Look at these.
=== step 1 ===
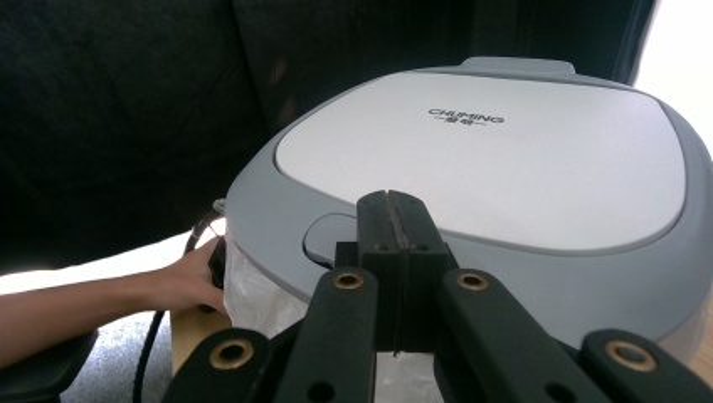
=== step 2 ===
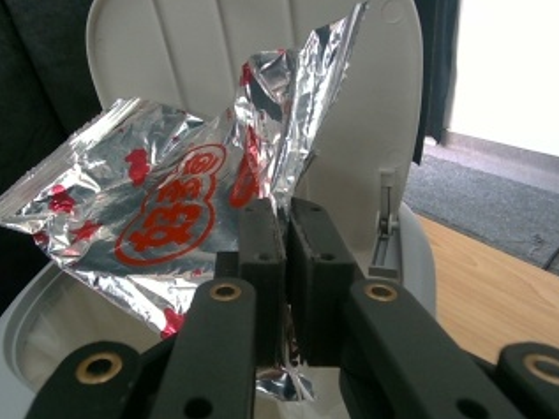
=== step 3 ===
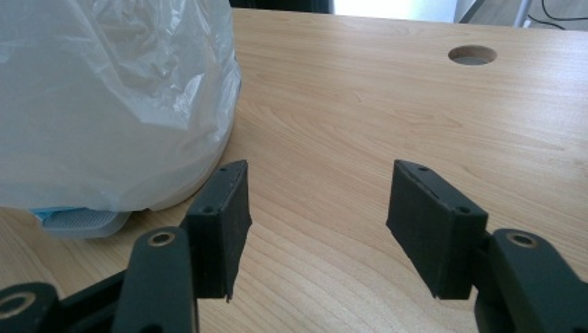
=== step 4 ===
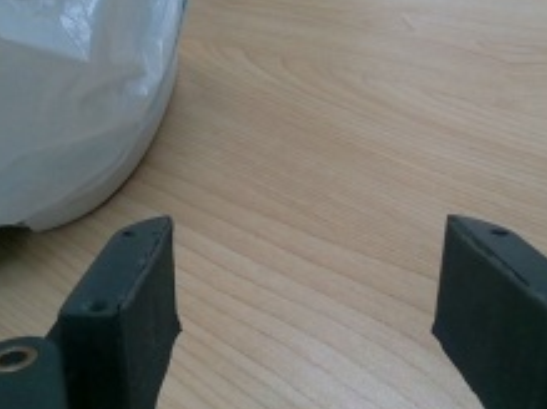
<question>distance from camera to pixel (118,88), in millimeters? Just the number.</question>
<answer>211</answer>
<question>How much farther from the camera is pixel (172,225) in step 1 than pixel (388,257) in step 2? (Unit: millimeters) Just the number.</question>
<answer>1044</answer>
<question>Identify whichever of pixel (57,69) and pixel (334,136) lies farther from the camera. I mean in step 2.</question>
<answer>pixel (57,69)</answer>
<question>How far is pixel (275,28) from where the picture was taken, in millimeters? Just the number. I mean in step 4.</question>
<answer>345</answer>
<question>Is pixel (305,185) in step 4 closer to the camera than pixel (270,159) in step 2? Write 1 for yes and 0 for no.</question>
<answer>0</answer>
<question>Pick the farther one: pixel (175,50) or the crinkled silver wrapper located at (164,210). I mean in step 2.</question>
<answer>pixel (175,50)</answer>
